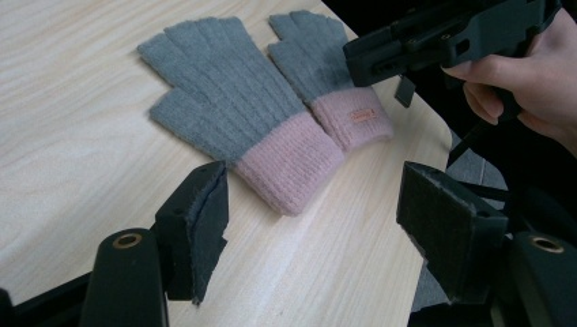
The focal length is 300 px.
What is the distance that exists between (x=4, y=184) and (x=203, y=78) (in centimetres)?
12.5

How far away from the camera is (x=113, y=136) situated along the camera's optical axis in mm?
175

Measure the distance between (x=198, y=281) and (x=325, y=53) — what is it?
251 mm

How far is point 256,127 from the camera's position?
209 millimetres

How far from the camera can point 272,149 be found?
0.20m

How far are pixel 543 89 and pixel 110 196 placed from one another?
290mm

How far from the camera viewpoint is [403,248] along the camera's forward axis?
247 millimetres

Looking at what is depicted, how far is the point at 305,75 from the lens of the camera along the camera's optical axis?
0.26 m

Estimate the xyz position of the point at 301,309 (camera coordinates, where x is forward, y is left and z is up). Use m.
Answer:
(0.187, -0.008, -0.093)

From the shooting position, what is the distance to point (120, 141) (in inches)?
6.91

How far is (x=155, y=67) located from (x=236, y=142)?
75 mm

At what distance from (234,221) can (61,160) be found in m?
0.10

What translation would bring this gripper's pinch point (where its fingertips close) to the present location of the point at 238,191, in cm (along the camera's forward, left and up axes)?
(8.5, 4.3, -1.1)

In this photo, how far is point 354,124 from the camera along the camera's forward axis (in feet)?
0.82

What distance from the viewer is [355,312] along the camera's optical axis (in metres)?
0.20

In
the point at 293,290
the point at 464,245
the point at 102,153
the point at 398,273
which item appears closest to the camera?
the point at 464,245

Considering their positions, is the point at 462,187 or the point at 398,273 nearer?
the point at 462,187

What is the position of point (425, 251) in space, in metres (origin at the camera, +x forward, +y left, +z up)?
(0.087, -0.040, -0.026)

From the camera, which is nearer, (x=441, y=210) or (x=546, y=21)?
(x=441, y=210)

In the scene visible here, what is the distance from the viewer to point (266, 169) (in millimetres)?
194

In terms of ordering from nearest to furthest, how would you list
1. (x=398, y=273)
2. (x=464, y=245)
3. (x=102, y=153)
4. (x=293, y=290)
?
(x=464, y=245) → (x=102, y=153) → (x=293, y=290) → (x=398, y=273)

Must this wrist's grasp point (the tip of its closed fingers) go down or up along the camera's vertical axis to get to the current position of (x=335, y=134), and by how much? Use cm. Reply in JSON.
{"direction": "up", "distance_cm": 3.1}

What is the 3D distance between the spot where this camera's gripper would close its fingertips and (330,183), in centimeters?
12.6

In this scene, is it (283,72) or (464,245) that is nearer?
(464,245)

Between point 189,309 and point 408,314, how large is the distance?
0.534ft

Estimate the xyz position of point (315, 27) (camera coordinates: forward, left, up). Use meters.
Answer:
(0.292, -0.026, 0.134)

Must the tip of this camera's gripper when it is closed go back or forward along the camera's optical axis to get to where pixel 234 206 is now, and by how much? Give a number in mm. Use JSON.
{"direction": "forward", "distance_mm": 79}
